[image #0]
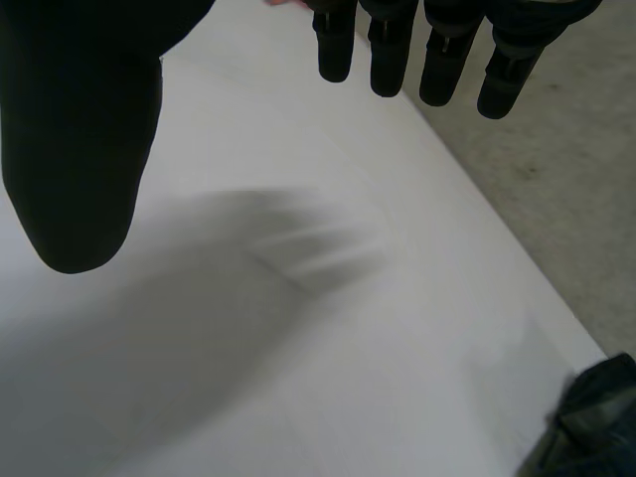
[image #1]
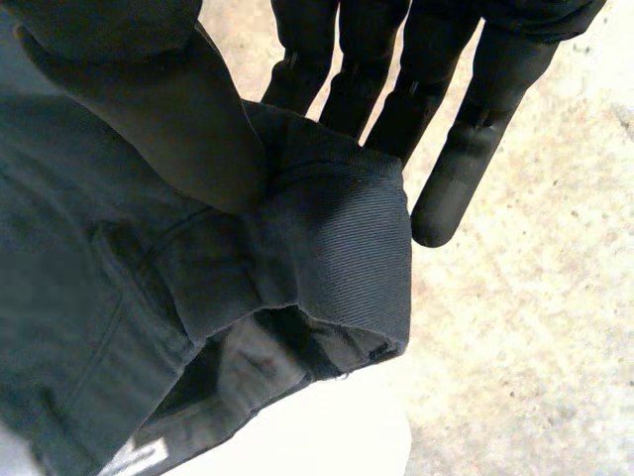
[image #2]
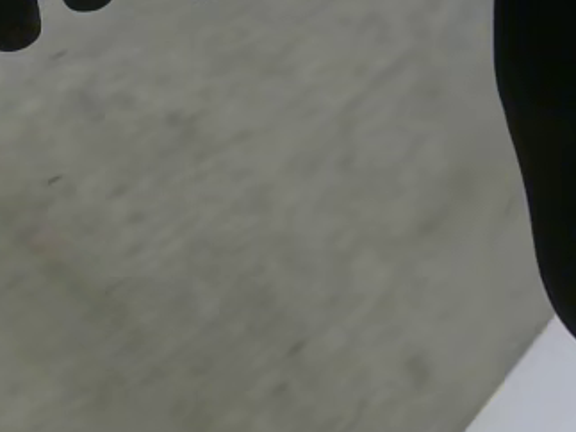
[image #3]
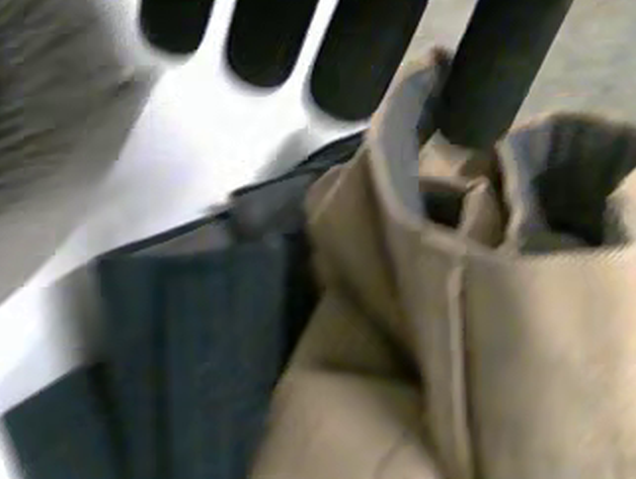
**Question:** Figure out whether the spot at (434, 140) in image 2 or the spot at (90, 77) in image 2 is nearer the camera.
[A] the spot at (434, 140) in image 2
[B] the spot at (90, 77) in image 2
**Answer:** [B] the spot at (90, 77) in image 2

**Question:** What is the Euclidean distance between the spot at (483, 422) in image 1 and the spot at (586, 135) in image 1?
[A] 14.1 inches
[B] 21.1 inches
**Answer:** [B] 21.1 inches

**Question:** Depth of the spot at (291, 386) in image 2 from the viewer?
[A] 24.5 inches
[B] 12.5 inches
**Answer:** [A] 24.5 inches

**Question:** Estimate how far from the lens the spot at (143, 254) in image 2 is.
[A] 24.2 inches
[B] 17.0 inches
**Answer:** [A] 24.2 inches

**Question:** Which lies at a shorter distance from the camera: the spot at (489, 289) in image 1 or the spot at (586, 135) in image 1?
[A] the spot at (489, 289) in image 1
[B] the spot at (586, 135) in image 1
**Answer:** [B] the spot at (586, 135) in image 1

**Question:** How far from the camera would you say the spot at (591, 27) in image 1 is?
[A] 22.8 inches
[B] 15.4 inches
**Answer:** [A] 22.8 inches

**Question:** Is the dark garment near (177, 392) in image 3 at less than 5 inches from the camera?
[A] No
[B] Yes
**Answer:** [A] No

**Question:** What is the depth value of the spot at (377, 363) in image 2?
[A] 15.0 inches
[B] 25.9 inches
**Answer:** [B] 25.9 inches

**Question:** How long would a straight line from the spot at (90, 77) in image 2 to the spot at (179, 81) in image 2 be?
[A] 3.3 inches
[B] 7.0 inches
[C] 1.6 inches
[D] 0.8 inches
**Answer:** [A] 3.3 inches

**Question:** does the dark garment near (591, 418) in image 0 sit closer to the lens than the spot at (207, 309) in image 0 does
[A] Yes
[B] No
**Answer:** [B] No

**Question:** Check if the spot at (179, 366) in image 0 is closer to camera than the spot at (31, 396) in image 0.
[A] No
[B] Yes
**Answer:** [A] No

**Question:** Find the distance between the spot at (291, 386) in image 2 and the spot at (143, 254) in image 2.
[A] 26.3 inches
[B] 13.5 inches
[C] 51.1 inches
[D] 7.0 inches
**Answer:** [D] 7.0 inches

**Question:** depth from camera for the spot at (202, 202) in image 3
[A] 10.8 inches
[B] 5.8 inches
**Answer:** [A] 10.8 inches

